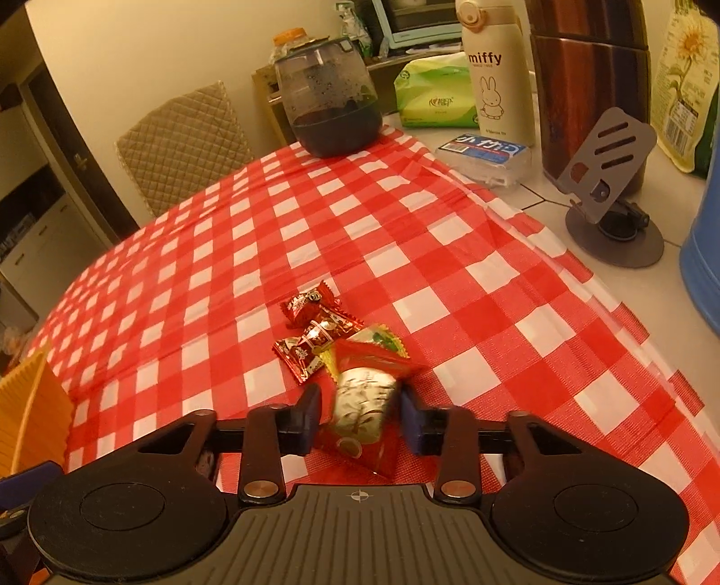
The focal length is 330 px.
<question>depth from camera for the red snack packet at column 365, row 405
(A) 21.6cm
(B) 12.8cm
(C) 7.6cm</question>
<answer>B</answer>
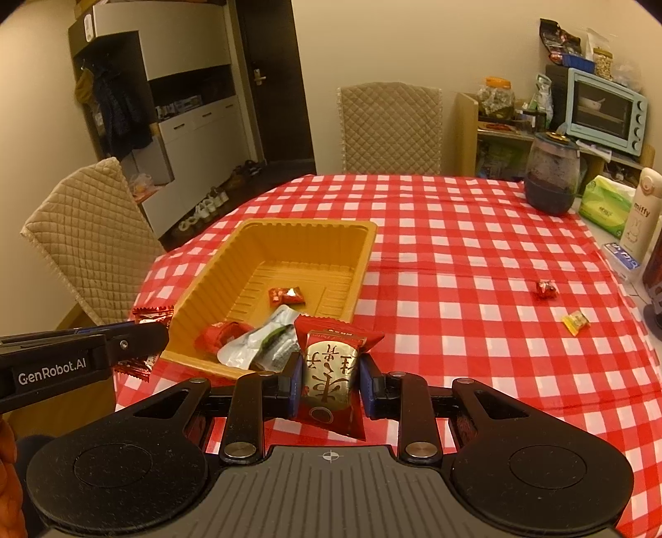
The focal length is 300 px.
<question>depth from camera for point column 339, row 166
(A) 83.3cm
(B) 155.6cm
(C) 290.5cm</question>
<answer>B</answer>
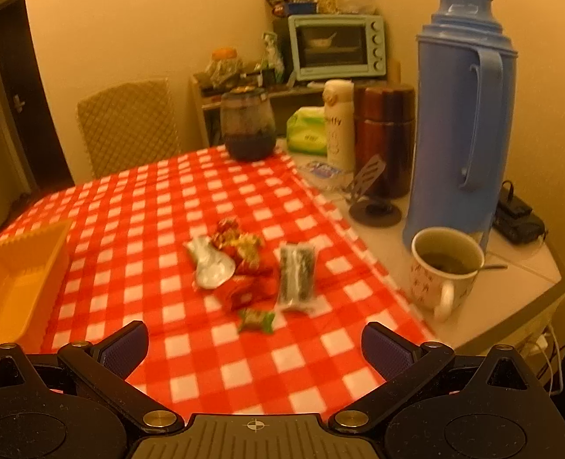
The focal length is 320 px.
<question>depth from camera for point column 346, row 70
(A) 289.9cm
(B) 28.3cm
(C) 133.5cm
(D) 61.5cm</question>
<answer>C</answer>
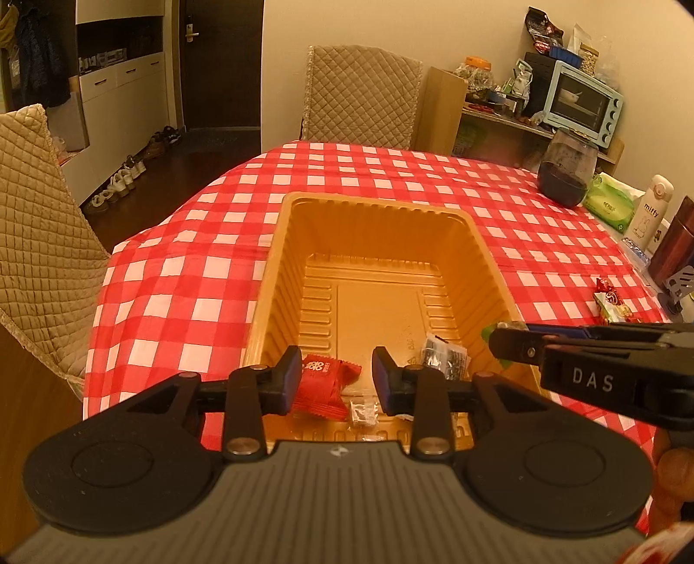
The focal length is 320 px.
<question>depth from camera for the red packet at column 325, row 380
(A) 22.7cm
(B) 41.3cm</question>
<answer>A</answer>
